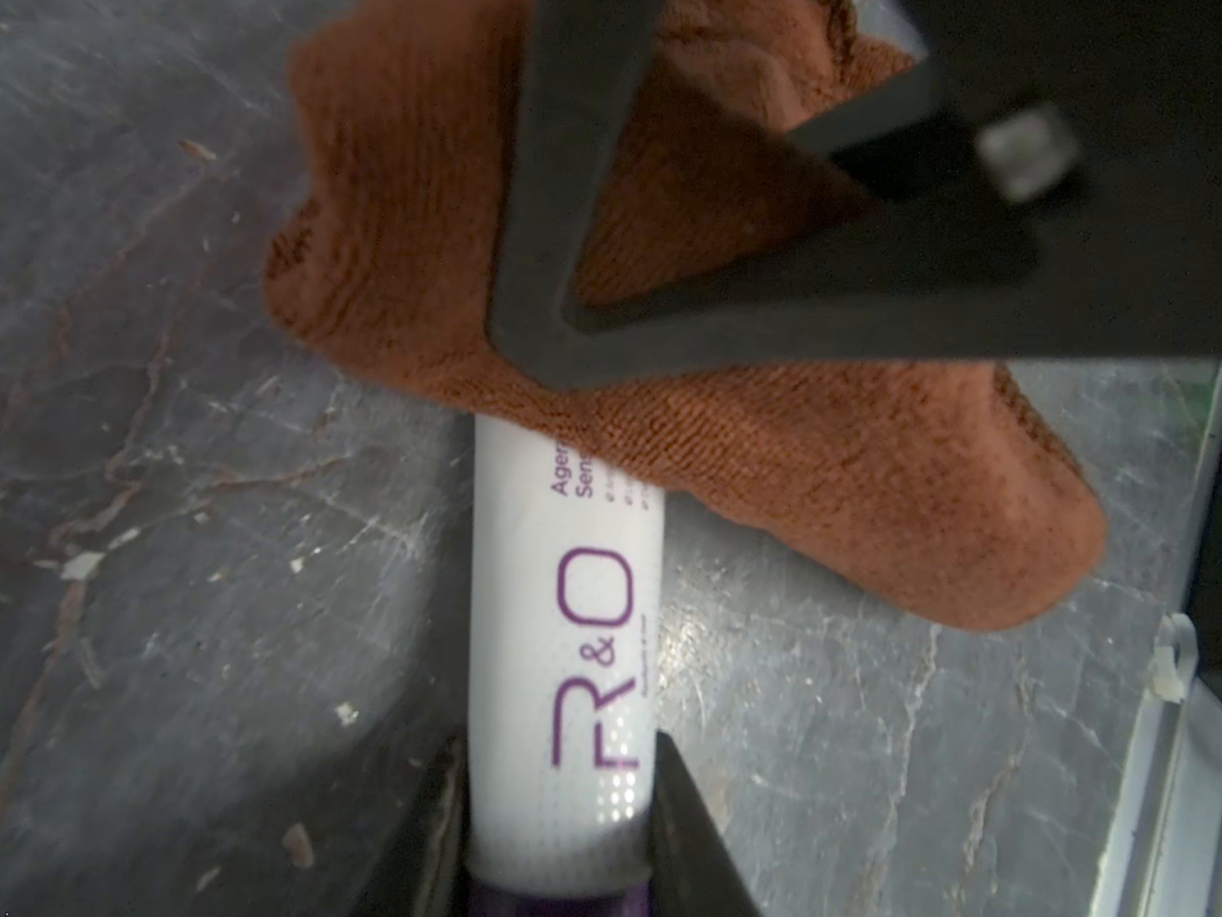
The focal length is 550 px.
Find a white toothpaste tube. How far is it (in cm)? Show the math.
Pixel: (565, 605)
Endpoints: (471, 656), (656, 661)
Apparent size = √((656 − 471)² + (661 − 656)²) = 185 px
True size ≈ 2.8 cm
Distance from the camera = focal length × true size ÷ apparent size = 550 × 2.8 ÷ 185 = 8.3 cm
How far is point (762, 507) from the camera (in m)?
0.096
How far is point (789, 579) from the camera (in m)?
0.131
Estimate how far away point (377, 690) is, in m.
0.098
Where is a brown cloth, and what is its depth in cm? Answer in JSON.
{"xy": [903, 471], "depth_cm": 8.2}
